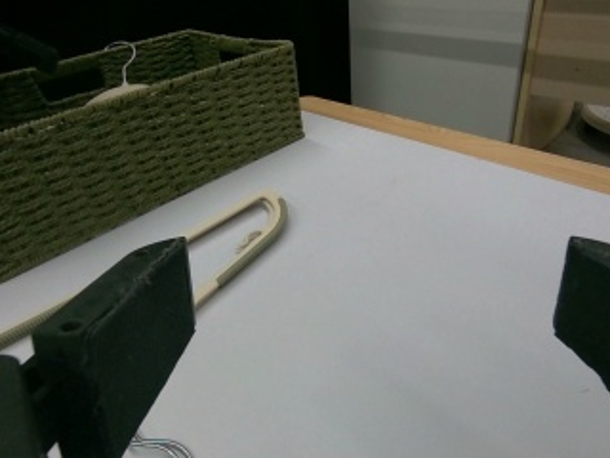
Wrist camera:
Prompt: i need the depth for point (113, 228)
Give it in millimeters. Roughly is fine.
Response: 436

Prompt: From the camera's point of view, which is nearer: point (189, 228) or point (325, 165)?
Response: point (189, 228)

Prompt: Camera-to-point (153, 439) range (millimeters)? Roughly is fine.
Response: 242

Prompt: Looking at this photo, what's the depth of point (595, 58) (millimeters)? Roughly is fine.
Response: 1167

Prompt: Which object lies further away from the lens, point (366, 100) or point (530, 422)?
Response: point (366, 100)

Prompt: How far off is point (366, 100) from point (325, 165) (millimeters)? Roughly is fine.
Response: 1416

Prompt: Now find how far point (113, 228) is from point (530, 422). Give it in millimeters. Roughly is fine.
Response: 400

